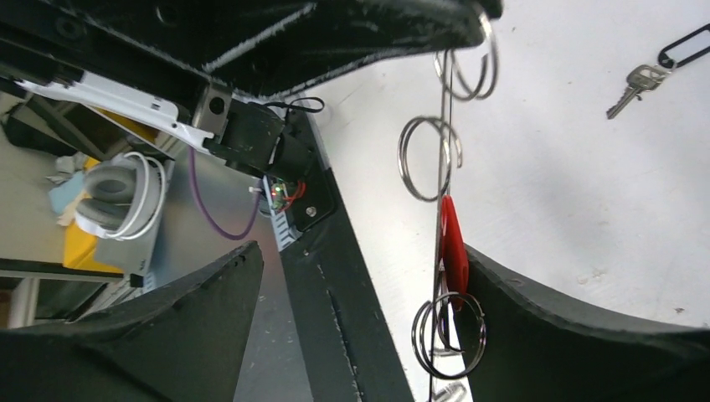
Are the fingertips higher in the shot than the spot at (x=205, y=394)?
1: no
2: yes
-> 2
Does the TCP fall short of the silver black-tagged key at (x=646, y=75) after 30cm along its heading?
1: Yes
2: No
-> 2
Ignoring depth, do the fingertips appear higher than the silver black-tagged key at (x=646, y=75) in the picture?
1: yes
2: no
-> 2
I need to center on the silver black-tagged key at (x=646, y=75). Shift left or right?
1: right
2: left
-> 1
